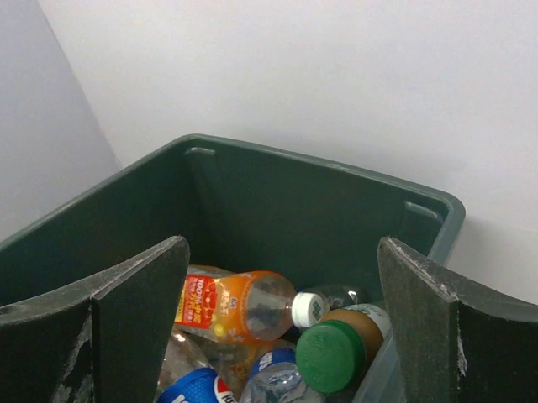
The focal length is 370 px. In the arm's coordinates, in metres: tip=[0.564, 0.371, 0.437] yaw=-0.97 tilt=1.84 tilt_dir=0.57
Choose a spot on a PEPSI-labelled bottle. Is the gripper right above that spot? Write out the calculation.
PEPSI-labelled bottle: at (190, 384)
Where the gripper would land: (313, 392)
Error right in the picture ≈ -0.087 m
Error up in the picture ≈ 0.023 m
Picture right, in the arm's axes = (cos(yaw), sin(yaw)) = (cos(-0.97), sin(-0.97)) = (0.565, -0.825)
Picture up, in the arm's axes = (-sin(yaw), cos(yaw)) = (0.825, 0.565)
Move = error right × picture right + error up × picture up = -0.087 × (0.565, -0.825) + 0.023 × (0.825, 0.565) = (-0.030, 0.085) m
Target = tip + move = (0.564, 0.371) + (-0.030, 0.085) = (0.534, 0.456) m
Length of the move = √((-0.030)² + 0.085²) = 0.090 m
Lined up (within 0.02 m)? 0.090 ≥ 0.02, so no
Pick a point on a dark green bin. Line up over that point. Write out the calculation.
Dark green bin: at (276, 210)
Where the gripper would land: (313, 392)
Error right in the picture ≈ -0.034 m
Error up in the picture ≈ 0.207 m
Picture right, in the arm's axes = (cos(yaw), sin(yaw)) = (cos(-0.97), sin(-0.97)) = (0.565, -0.825)
Picture up, in the arm's axes = (-sin(yaw), cos(yaw)) = (0.825, 0.565)
Move = error right × picture right + error up × picture up = -0.034 × (0.565, -0.825) + 0.207 × (0.825, 0.565) = (0.152, 0.145) m
Target = tip + move = (0.564, 0.371) + (0.152, 0.145) = (0.716, 0.516) m
Length of the move = √(0.152² + 0.145²) = 0.210 m
Already lined up (within 0.02 m)? 0.210 ≥ 0.02, so no
